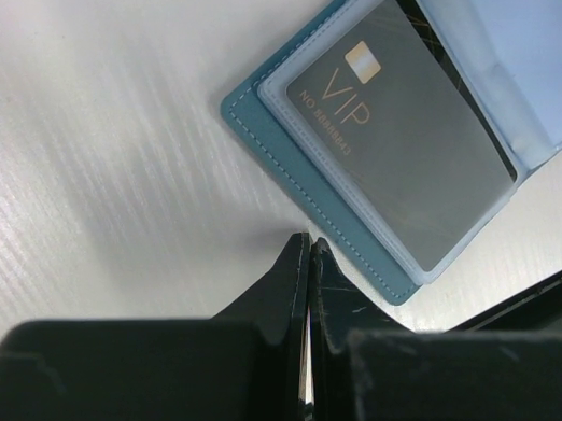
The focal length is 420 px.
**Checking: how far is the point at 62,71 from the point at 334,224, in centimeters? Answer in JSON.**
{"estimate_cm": 9.6}

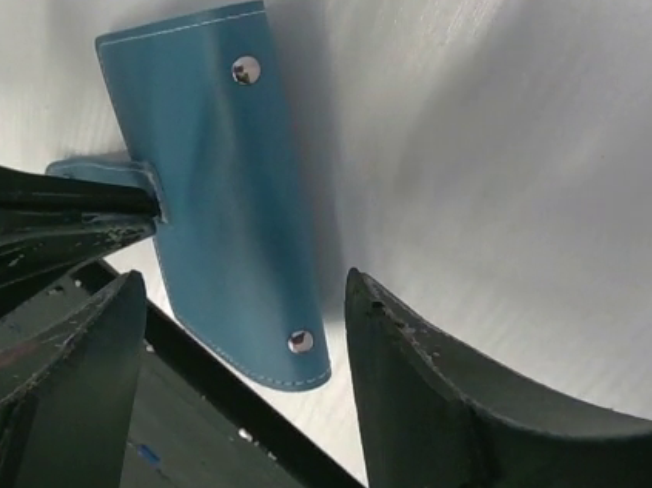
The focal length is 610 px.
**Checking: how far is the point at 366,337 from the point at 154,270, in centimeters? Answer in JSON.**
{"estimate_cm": 12.9}

